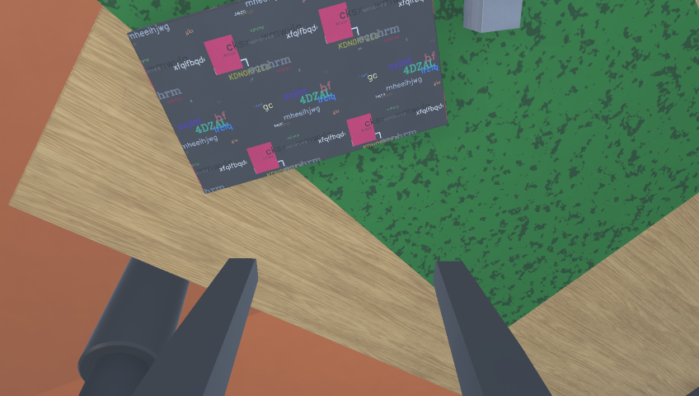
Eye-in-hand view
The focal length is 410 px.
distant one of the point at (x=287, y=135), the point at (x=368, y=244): the point at (x=368, y=244)
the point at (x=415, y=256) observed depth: 476 mm
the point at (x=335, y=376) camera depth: 1676 mm
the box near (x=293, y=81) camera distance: 332 mm
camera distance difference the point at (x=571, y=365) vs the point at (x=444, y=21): 269 mm
